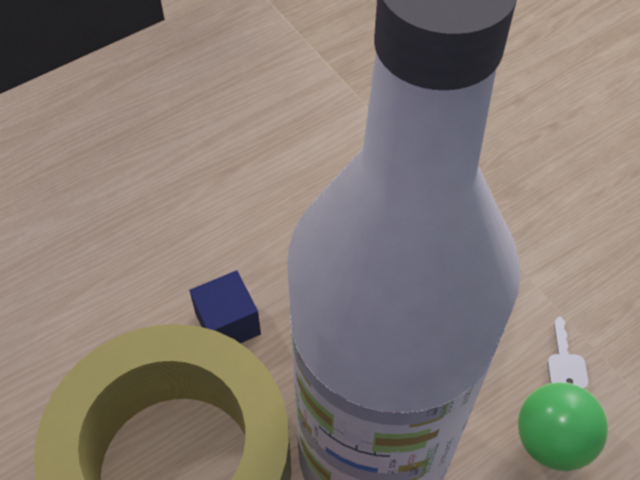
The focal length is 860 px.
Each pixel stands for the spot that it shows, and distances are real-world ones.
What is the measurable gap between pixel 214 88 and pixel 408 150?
0.380 metres

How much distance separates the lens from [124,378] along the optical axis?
1.352ft

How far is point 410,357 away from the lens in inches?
10.15

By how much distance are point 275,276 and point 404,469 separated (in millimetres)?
175

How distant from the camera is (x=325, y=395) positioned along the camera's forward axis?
0.994 feet

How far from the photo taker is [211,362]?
41.1 centimetres

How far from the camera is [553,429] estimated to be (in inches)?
15.87

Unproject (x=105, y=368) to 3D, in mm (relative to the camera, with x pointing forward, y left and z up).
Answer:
(410, 102, -61)

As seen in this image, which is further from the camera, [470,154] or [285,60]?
[285,60]

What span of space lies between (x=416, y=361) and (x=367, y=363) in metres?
0.015

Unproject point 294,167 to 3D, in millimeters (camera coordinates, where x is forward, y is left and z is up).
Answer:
(534, 16, 45)

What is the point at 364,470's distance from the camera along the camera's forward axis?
34.7 centimetres

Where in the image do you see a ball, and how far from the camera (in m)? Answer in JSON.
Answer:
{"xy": [562, 426], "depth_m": 0.402}

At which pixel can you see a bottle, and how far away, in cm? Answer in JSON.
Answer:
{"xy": [405, 257], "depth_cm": 23.7}

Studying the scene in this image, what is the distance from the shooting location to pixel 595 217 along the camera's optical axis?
1.471 m

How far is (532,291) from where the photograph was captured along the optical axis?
0.487 m

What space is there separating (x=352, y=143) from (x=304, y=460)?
220mm

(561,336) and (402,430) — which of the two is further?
(561,336)

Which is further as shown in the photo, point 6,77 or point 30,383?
point 6,77
